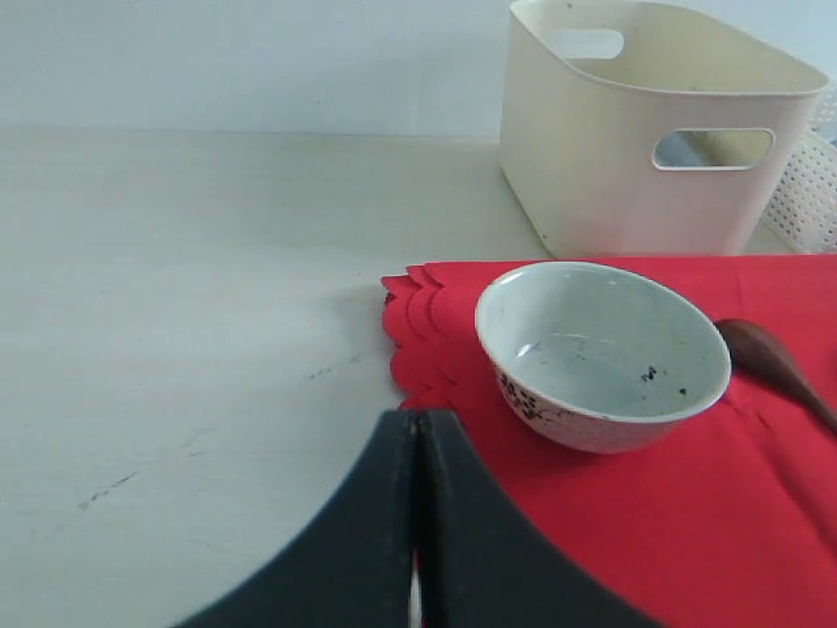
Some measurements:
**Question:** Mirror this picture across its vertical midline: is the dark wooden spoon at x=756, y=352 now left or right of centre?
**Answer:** left

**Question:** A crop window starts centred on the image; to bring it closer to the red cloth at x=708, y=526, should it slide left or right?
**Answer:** right

